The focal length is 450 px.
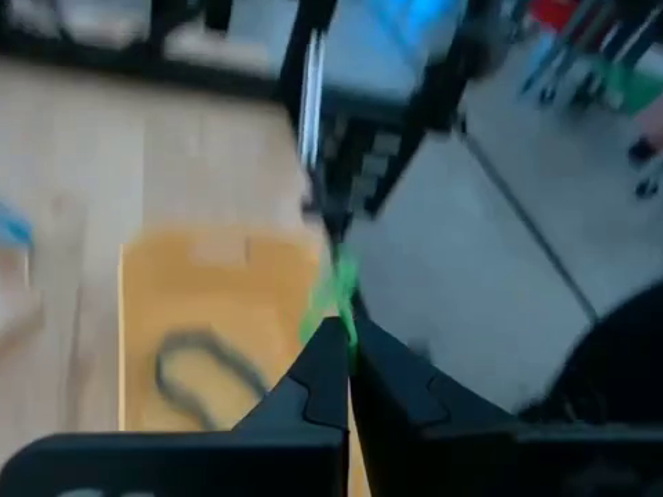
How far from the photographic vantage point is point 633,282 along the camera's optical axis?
2.309m

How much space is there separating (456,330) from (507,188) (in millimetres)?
1195

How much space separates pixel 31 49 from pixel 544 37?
4.001m

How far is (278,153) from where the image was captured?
553 mm

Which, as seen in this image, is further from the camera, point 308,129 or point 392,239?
point 392,239

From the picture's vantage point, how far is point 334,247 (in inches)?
18.70

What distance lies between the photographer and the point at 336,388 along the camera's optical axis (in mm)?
69

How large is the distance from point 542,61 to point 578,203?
61.40 inches

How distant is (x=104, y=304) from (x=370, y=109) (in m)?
0.489

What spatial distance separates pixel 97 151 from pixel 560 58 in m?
4.033

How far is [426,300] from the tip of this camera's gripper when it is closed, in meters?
1.625

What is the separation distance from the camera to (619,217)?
276.2 cm

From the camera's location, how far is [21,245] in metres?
0.342

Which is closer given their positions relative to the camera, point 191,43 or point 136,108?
point 136,108

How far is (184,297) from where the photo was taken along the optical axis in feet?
1.135

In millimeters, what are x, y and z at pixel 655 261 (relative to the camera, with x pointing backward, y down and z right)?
(-2540, 72, 1757)

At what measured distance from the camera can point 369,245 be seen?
1.790 meters

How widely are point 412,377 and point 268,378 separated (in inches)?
11.19

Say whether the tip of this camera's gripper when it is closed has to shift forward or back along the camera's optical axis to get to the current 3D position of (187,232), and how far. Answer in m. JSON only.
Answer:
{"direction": "forward", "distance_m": 0.200}

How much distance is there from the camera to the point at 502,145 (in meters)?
2.885

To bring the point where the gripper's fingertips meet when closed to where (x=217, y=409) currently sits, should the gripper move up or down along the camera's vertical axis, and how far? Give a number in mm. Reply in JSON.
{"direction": "down", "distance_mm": 94}

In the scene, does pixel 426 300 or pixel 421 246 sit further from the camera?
pixel 421 246

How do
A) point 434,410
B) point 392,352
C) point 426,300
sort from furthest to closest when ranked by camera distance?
point 426,300, point 392,352, point 434,410

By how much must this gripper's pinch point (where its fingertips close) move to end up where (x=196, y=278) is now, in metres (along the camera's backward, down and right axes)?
(-0.229, 0.003, -0.107)

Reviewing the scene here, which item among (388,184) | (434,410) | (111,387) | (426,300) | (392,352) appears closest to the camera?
(434,410)

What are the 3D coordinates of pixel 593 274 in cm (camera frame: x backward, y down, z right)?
(-222.4, 12.3, 125.2)

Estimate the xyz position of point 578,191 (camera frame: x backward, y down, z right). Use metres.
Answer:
(-2.820, -0.349, 1.494)
